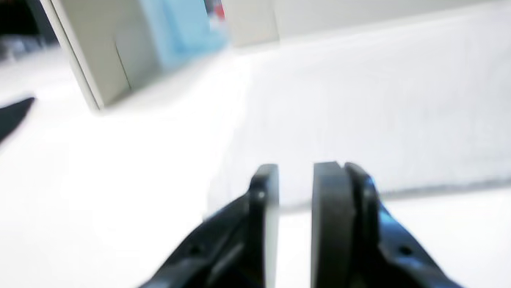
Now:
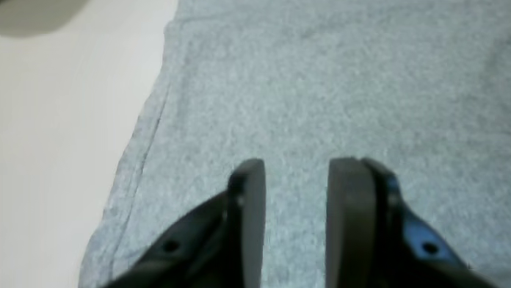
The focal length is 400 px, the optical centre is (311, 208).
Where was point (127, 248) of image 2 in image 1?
hidden
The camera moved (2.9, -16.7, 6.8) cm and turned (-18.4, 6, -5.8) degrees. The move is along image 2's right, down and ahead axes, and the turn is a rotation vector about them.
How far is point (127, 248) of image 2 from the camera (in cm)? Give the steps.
In image 1: hidden, so can't triangulate
Estimated depth ≈ 24.9 cm
